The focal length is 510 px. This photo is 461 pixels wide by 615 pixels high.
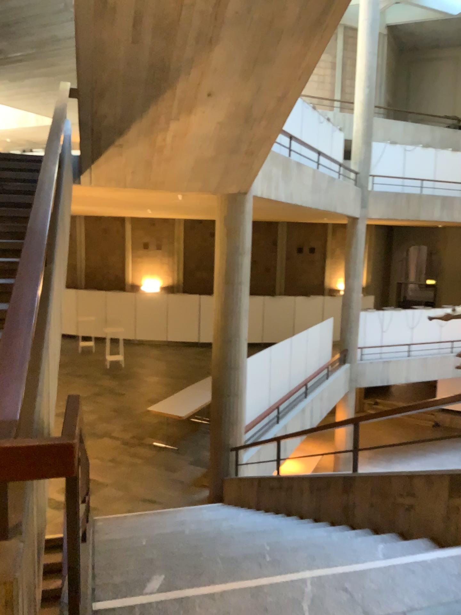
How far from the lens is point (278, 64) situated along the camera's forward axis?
484cm

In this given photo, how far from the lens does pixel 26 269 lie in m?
2.50

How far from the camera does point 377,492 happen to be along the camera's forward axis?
3607 mm

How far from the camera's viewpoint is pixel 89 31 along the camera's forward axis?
4469 millimetres

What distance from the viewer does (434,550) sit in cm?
273

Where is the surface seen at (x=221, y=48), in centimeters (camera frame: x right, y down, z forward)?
(-8, -234, 475)

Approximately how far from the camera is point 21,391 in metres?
1.88

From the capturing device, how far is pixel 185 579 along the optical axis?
2480 millimetres

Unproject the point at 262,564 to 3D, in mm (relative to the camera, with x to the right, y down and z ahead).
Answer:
(164, 1341, 2609)

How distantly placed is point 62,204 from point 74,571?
274cm

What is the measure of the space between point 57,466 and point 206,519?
317 centimetres

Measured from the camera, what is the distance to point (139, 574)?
2.71m

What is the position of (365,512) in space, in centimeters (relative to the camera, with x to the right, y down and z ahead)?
(97, 152, 369)

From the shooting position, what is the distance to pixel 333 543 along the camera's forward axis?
306 centimetres

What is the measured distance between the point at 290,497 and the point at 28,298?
133 inches

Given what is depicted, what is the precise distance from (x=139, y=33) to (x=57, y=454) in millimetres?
4102
